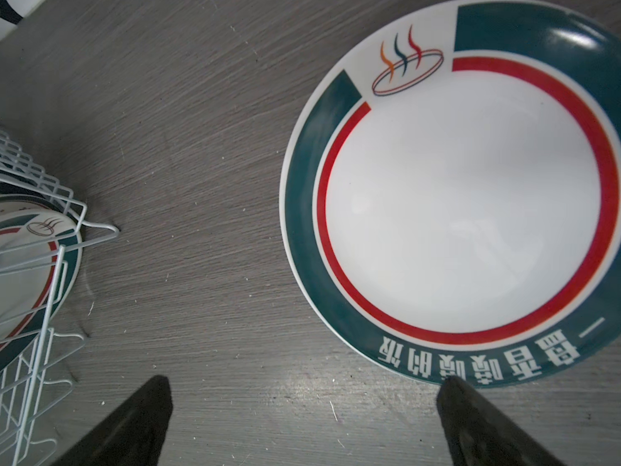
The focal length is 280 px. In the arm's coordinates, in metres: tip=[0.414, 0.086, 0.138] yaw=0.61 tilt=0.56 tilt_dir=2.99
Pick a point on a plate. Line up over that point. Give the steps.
Plate: at (487, 173)
Where the gripper would land: (374, 299)
Gap right in the picture: about 0.059 m
Gap up in the picture: about 0.074 m
Picture right, in the arm's axes = (cos(yaw), sin(yaw)) = (cos(0.61), sin(0.61)) = (0.820, 0.573)
Picture up, in the arm's axes = (-sin(yaw), cos(yaw)) = (-0.573, 0.820)
Move = gap right * picture right + gap up * picture up = 0.059 * (0.820, 0.573) + 0.074 * (-0.573, 0.820) = (0.006, 0.094) m
New position = tip + move = (0.414, 0.086) + (0.006, 0.094) = (0.420, 0.180) m
Length of the move = sqrt(0.006^2 + 0.094^2) = 0.094 m
Already lined up (within 0.02 m)? 0.094 >= 0.02, so no
